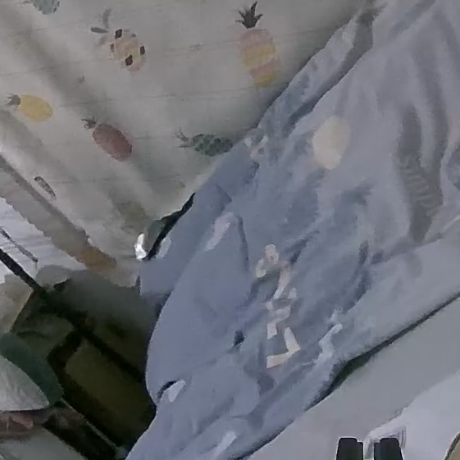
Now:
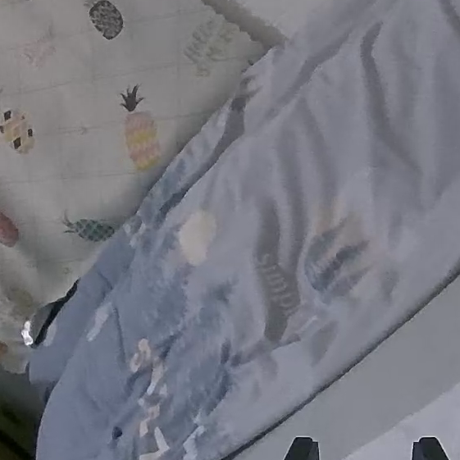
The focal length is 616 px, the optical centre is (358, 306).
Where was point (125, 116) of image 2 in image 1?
[242, 33]
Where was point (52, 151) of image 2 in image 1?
[163, 68]
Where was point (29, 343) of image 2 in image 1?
[142, 256]
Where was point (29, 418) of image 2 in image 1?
[138, 332]
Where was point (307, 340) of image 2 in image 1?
[453, 238]
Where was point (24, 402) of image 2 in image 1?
[132, 316]
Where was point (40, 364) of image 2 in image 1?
[152, 277]
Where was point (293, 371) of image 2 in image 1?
[440, 268]
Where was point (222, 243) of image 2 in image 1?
[358, 147]
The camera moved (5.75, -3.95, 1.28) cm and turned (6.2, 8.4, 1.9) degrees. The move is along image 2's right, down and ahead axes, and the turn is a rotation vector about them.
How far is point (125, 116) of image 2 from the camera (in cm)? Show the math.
Match in image 1: (242, 33)
Lens distortion: too large to triangulate
Estimated depth ≈ 120.0 cm
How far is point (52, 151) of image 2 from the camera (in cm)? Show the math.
Match in image 1: (163, 68)
Lens distortion: too large to triangulate
Estimated depth ≈ 123.6 cm
